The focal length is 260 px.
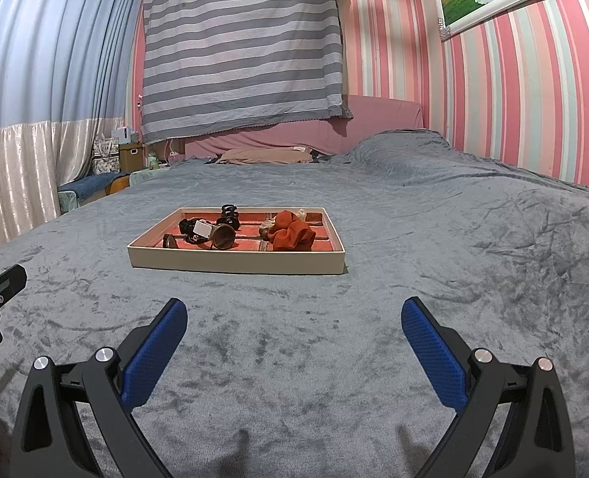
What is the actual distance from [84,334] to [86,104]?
89.28 inches

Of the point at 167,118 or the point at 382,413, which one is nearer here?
the point at 382,413

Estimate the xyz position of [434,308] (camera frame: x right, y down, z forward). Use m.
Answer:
(0.167, 0.084, 0.274)

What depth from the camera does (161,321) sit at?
83 mm

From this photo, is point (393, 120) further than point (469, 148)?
Yes

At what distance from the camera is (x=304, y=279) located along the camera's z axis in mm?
349

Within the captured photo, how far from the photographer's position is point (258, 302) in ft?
0.97

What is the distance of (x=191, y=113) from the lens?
1.83 metres

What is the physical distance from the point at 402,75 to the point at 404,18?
61.4 cm

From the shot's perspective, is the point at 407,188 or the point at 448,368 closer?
the point at 448,368

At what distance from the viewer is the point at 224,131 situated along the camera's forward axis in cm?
191.2

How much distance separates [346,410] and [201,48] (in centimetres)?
236.7

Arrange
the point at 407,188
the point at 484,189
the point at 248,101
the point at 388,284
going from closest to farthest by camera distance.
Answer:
the point at 388,284 < the point at 484,189 < the point at 407,188 < the point at 248,101

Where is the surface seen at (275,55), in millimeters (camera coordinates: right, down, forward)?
(-142, -1419, 1668)

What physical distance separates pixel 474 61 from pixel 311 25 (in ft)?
4.10

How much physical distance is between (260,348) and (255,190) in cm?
71.4

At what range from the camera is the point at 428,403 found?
0.527 ft

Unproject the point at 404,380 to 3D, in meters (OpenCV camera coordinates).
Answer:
(0.095, 0.123, 0.188)

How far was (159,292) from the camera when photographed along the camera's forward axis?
11.78 inches

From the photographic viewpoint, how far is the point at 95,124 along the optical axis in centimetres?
160.3

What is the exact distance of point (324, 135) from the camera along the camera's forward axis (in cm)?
191.1

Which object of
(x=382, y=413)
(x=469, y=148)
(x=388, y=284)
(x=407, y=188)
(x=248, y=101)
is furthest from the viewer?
(x=248, y=101)

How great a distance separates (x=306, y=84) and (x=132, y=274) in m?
1.92
